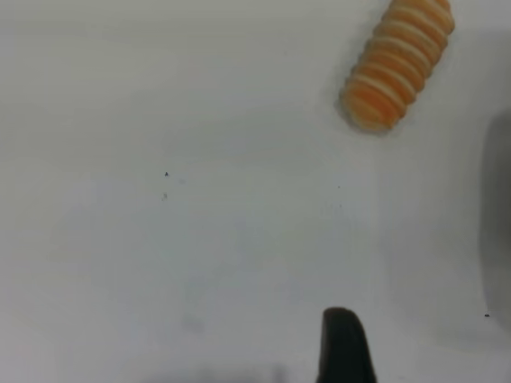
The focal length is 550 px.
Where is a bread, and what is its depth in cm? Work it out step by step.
Position in the image: (406, 44)
Opposite edges: (368, 44), (428, 76)
Apparent span = √((428 − 368)² + (76 − 44)²) = 68 px
Physical span ≈ 6.1 cm
Depth = focal length × physical span / apparent span = 550 × 6.1 / 68 = 49.3 cm
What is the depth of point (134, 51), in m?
0.524
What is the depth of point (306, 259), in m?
0.473
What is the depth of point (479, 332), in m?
0.458
